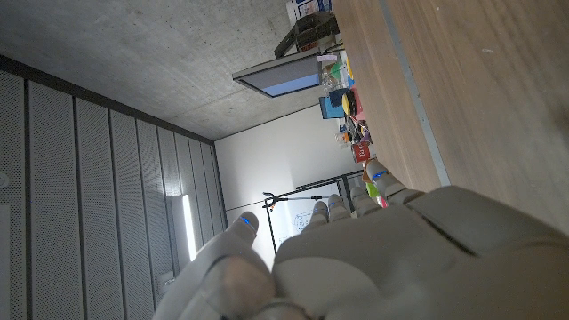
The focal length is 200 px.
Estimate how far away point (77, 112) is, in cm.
128.3
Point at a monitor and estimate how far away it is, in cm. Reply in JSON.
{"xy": [287, 75], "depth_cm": 91.4}
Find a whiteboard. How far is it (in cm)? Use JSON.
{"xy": [291, 213], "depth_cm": 204.4}
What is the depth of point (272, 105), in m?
2.175
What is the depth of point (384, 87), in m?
0.314
